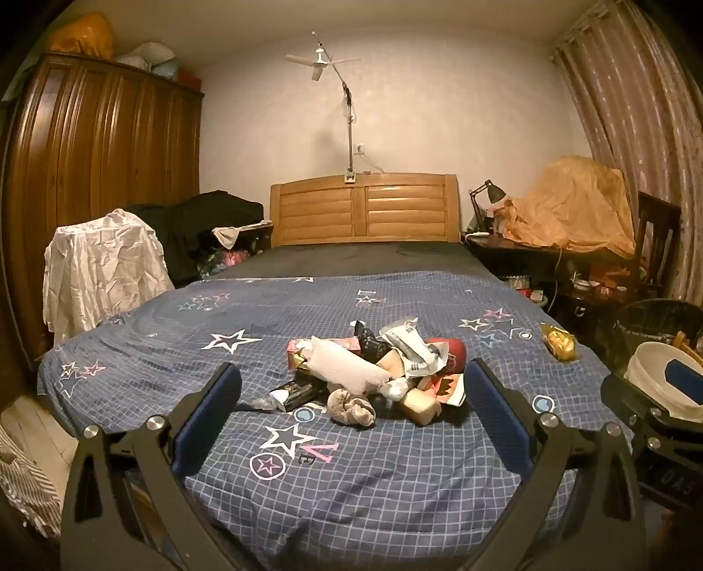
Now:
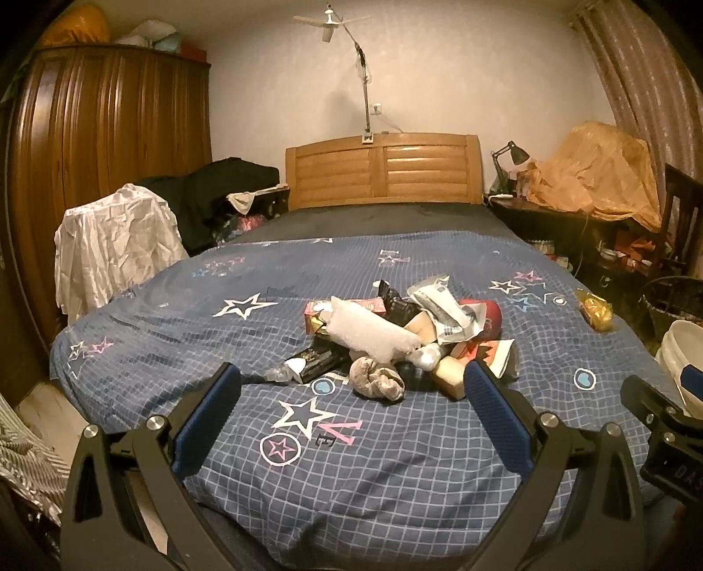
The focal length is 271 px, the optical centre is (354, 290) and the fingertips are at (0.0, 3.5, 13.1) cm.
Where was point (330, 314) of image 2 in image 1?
[310, 351]
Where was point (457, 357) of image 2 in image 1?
[422, 389]
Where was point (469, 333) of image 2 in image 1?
[433, 368]
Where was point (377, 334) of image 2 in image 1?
[352, 369]
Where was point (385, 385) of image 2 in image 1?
[358, 413]
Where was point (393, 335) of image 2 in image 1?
[366, 370]
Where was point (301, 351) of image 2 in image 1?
[284, 383]
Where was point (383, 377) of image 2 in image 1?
[356, 406]
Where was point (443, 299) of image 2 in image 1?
[410, 339]
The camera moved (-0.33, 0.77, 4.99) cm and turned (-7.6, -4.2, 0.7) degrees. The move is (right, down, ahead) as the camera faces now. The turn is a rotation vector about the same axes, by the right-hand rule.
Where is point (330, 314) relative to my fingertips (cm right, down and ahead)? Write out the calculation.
In image 1: (310, 351)
Lens distortion: small
Without the rotation = (310, 351) rotated by (7.6, 4.2, -0.7) degrees = (331, 314)
Shift in x = 331 - 330 = 1 px, too small to triangulate
Depth by eye ≈ 36.1 cm
Right of the camera = (x - centre x) × depth / focal length = (330 - 354) × 36.1 / 271 = -3.2 cm
Down from the camera = (y - centre y) × depth / focal length = (314 - 290) × 36.1 / 271 = 3.2 cm
From the fingertips = (right, down, depth) - fingertips = (-3.2, 3.2, 36.1) - (0.0, 3.5, 13.1) = (-3.2, -0.3, 23.0) cm
Is that point where the fingertips would close? no
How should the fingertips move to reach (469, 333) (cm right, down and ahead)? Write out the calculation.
In image 1: (433, 368)
Lens distortion: too large to triangulate
Depth by eye ≈ 31.1 cm
Right of the camera ≈ 14.2 cm
Down from the camera ≈ 5.3 cm
From the fingertips = (right, down, depth) - fingertips = (14.2, 5.3, 31.1) - (0.0, 3.5, 13.1) = (14.2, 1.8, 18.0) cm
Is that point where the fingertips would close? no
